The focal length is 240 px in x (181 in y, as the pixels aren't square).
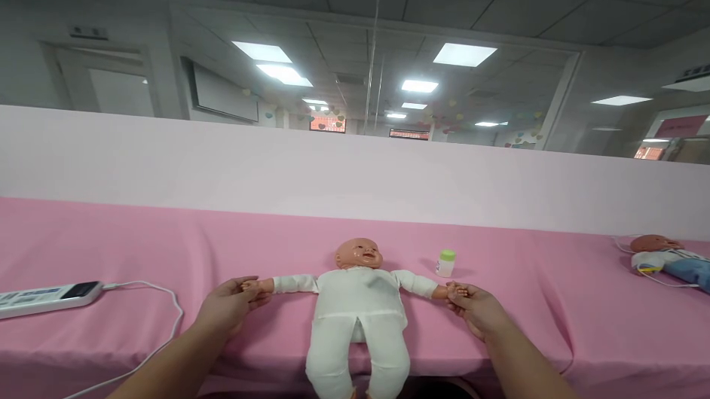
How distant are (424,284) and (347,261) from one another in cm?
18.7

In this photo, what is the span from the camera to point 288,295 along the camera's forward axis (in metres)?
0.525

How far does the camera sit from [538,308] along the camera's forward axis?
18.86 inches

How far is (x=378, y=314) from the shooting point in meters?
0.388

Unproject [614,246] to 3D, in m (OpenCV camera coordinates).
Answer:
(1.167, 0.278, 0.951)

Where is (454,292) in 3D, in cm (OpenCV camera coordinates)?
(20.5, 25.5, 46.5)

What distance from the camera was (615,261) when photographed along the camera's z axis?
30.88 inches

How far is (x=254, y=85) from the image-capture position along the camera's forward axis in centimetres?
418.2

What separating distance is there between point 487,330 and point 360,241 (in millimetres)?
357

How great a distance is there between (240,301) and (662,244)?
4.860ft

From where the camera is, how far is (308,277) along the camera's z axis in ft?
1.790

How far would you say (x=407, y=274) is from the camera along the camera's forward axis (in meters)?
0.529

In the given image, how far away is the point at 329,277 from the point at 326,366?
0.718 ft

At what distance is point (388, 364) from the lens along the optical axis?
13.08 inches

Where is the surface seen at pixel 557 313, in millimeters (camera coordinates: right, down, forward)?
(442, 331, 463)

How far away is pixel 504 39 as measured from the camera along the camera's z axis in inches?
78.19
